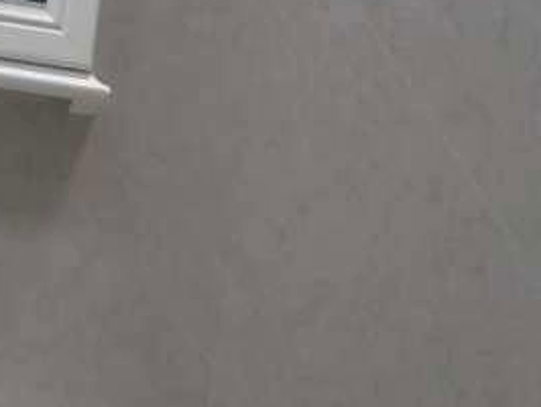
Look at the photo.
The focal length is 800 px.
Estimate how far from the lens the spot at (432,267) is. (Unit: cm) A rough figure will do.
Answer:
94 centimeters
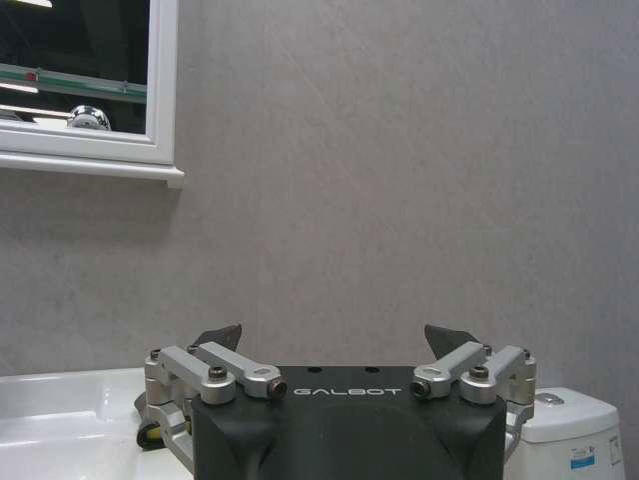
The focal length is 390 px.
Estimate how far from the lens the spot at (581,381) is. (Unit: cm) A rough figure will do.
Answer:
116 centimeters
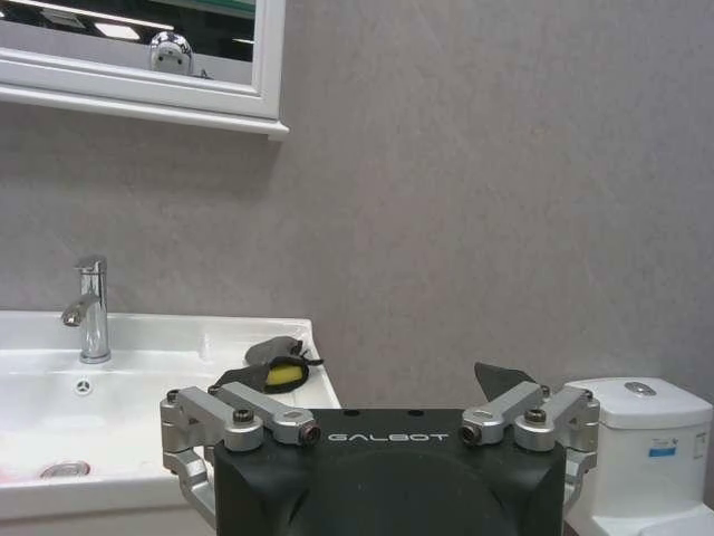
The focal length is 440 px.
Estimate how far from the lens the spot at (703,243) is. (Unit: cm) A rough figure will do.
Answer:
114 centimeters
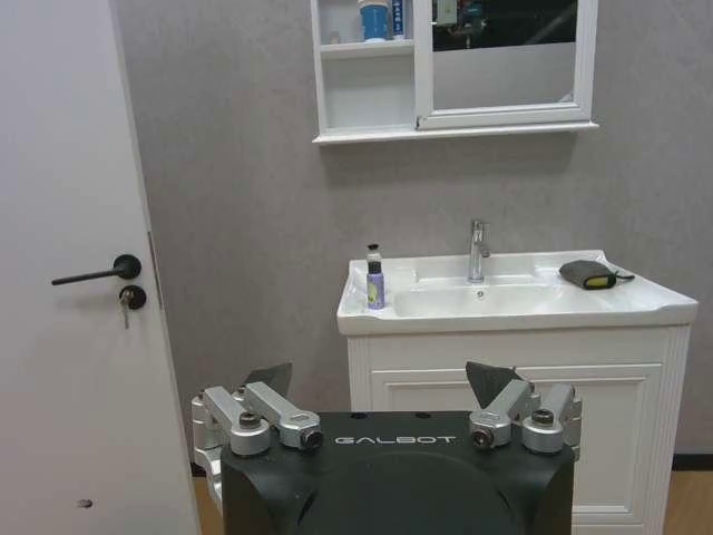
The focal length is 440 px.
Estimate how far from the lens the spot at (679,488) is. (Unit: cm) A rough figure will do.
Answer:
144 centimeters
